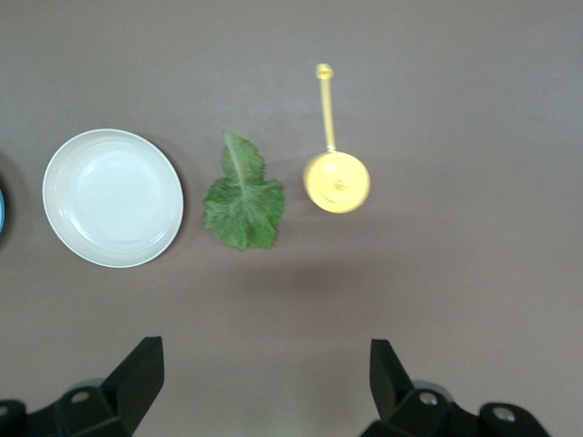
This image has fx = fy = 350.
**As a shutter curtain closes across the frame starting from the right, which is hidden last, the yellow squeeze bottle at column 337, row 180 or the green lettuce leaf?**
The green lettuce leaf.

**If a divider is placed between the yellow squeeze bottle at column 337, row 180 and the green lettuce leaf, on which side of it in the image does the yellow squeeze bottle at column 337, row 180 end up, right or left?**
Right.

